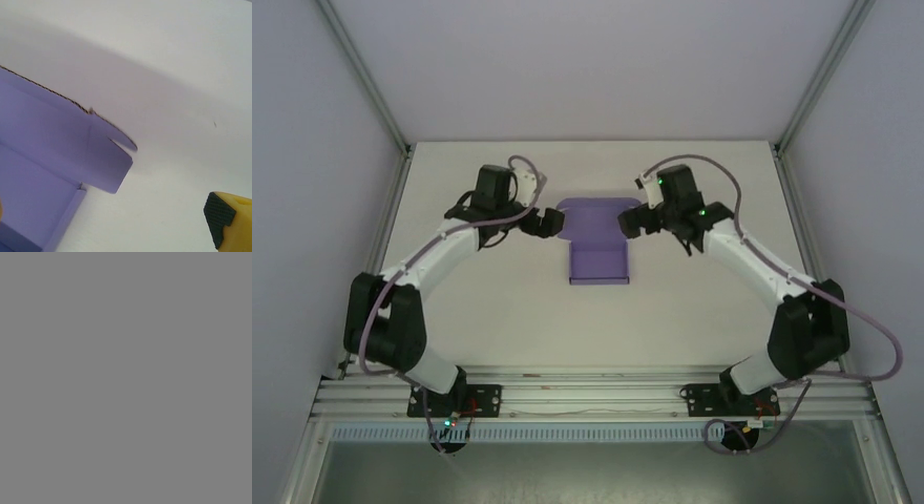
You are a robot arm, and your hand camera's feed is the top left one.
> How far away from the fingertips is the box located at (x=27, y=174)?
About 0.202 m.
